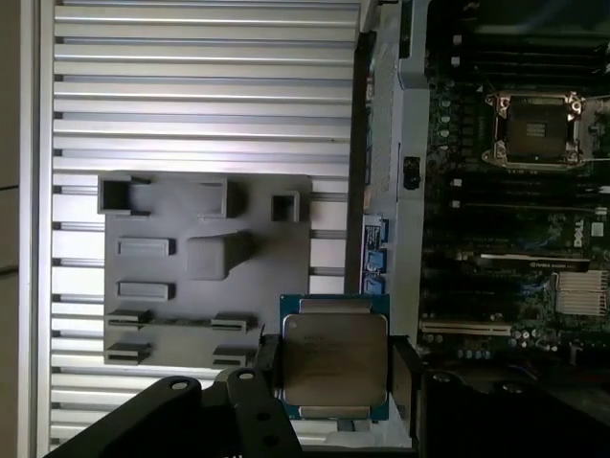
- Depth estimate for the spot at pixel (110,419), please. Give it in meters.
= 0.085
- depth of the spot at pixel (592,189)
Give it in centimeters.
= 36.6
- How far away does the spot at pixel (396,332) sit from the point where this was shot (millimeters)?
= 229
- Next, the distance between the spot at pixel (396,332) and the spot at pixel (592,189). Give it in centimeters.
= 28.2
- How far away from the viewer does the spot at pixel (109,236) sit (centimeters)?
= 40.0
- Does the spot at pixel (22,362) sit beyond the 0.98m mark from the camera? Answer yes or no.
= No.
